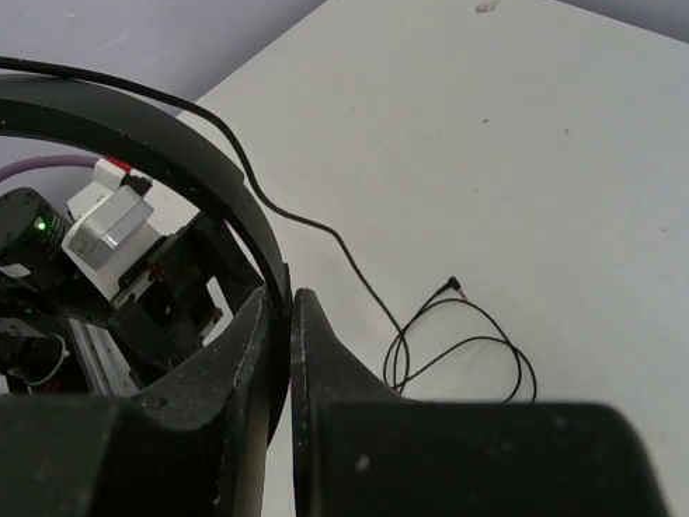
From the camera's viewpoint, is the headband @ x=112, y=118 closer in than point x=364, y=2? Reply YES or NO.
YES.
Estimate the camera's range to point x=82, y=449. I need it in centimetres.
Roughly 3.2 centimetres.
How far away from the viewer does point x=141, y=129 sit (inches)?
Roughly 4.3 inches.
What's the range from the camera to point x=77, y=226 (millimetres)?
Roughly 316 millimetres.
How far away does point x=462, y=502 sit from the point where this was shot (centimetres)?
Roughly 3.1 centimetres.
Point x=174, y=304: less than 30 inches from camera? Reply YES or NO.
YES.
